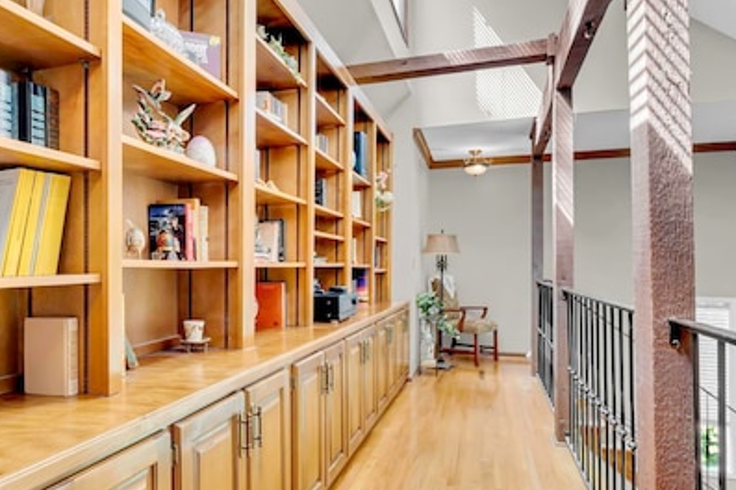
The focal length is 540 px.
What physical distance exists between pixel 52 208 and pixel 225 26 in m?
1.16

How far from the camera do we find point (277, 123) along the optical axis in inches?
99.4

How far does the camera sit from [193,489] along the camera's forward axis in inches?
51.0

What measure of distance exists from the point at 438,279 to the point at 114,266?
5463mm

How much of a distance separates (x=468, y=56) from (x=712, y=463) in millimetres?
4940

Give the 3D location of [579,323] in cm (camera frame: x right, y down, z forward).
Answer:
(116, 45, 320)

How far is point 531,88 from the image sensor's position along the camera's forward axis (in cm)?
535

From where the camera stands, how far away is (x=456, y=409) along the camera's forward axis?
4.34m

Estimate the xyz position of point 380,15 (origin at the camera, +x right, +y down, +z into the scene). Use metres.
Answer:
(0.07, -1.72, 4.16)

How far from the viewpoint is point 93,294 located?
4.40 ft

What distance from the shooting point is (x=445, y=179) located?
23.7ft

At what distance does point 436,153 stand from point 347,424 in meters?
4.54

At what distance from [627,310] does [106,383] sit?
1735 mm

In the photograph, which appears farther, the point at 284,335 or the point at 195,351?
the point at 284,335

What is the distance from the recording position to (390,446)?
11.1 feet

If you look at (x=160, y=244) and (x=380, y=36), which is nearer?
(x=160, y=244)

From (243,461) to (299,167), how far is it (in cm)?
173

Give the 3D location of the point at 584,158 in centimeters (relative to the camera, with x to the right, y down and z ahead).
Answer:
(251, -101, 680)

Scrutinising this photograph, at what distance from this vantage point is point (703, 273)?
6.32 m

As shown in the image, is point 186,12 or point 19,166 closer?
point 19,166

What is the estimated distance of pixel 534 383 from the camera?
17.5ft

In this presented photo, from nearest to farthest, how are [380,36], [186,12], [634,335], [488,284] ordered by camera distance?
[634,335]
[186,12]
[380,36]
[488,284]

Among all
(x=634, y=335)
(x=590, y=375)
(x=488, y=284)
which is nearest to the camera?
(x=634, y=335)
